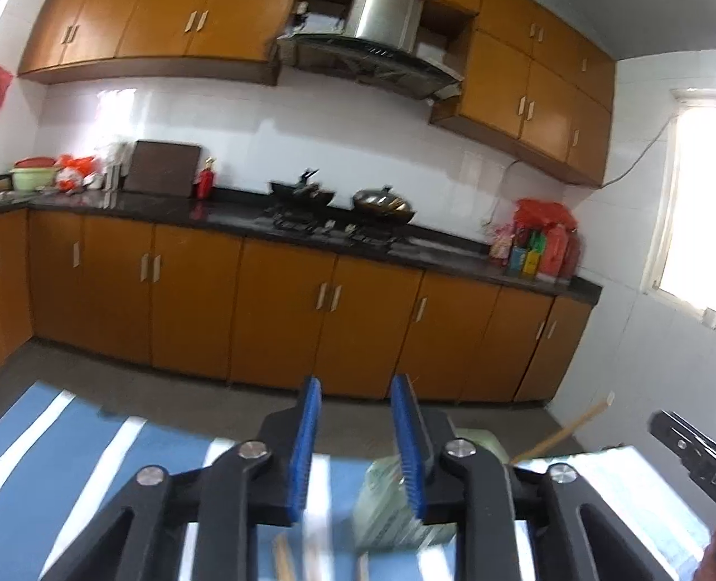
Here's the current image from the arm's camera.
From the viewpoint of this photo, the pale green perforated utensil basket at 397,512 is 0.9 feet away.
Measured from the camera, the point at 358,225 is 5.3 feet away.
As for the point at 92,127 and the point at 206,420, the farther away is the point at 92,127.
